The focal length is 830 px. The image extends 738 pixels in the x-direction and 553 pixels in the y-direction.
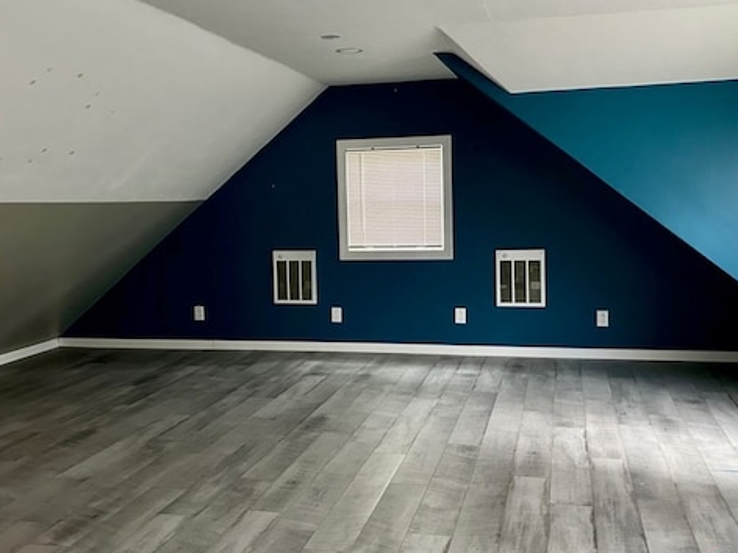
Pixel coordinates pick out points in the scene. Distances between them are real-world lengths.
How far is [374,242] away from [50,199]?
260cm

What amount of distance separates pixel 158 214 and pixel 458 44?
109 inches

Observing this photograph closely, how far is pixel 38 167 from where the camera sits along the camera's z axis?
4102mm

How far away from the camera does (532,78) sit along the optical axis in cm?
477

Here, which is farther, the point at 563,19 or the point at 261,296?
the point at 261,296

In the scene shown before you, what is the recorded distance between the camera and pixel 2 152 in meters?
3.72

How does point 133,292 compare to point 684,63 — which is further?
point 133,292

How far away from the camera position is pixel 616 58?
174 inches

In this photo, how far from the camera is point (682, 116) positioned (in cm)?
478

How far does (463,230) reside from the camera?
6219 mm

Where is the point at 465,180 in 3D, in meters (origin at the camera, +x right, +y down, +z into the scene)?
(0.71, -0.71, 6.17)

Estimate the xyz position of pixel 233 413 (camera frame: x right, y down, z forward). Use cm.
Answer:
(-78, 79, 479)

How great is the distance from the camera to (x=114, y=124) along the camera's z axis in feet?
13.9

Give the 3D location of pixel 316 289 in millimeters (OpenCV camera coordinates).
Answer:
(-414, 104, 6549)

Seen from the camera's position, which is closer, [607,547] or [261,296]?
[607,547]

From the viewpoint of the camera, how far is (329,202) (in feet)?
21.2

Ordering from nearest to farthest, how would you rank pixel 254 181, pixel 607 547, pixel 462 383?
1. pixel 607 547
2. pixel 462 383
3. pixel 254 181

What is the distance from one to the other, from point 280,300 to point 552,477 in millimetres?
3392

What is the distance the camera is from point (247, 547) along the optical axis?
2983mm

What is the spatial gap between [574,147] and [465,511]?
251 cm

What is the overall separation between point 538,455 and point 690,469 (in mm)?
662

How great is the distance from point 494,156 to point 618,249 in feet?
3.62

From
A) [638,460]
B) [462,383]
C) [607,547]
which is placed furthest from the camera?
[462,383]
